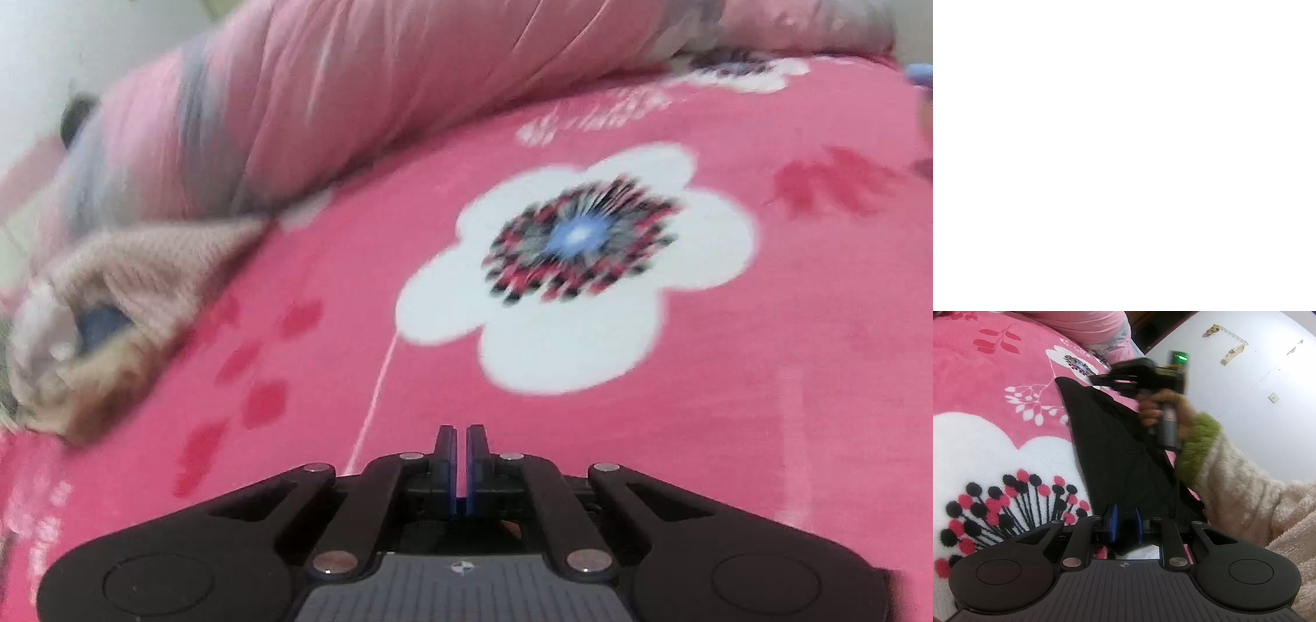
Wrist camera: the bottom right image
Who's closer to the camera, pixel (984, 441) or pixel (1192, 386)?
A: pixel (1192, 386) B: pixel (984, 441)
B
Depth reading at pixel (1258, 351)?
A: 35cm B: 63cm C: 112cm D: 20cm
C
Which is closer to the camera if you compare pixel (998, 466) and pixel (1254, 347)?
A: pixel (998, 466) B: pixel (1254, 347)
A
